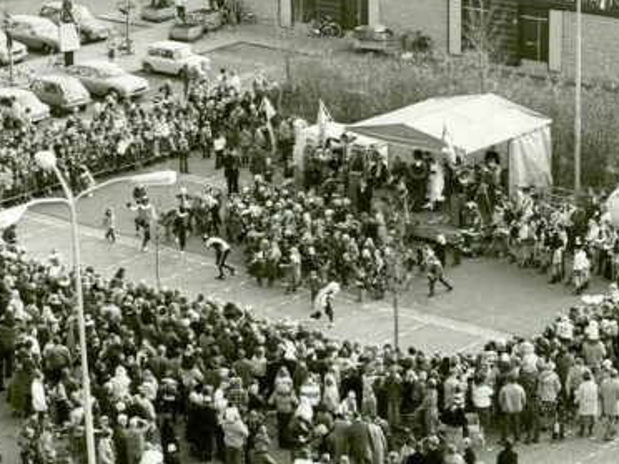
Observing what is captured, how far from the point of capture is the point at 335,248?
153 feet

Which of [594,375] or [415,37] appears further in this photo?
[415,37]

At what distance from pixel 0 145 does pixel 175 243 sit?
7140 millimetres

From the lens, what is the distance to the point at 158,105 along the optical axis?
5687 cm

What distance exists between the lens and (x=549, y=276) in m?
47.1

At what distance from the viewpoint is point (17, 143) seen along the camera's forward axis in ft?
179

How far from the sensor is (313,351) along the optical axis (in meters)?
39.0

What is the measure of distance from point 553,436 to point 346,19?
109 feet

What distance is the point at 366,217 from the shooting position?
48.5m

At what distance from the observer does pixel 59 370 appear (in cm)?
3976

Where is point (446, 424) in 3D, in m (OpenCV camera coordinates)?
(2.63, 3.70, 37.18)

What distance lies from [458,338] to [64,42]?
1032 inches

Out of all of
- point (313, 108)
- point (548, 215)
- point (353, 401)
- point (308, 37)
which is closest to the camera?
point (353, 401)

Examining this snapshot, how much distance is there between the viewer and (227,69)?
212ft

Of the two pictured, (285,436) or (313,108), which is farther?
(313,108)

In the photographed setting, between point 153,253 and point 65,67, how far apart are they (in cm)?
1670

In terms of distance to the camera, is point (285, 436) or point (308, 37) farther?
point (308, 37)

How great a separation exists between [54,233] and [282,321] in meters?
10.4

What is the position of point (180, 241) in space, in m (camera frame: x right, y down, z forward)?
(-3.28, 0.25, 49.40)

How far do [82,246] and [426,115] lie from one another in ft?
31.6

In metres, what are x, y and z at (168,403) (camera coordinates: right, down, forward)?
(-2.75, 3.36, 38.03)

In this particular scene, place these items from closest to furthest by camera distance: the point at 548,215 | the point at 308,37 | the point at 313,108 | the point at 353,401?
1. the point at 353,401
2. the point at 548,215
3. the point at 313,108
4. the point at 308,37

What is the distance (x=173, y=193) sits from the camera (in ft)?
177
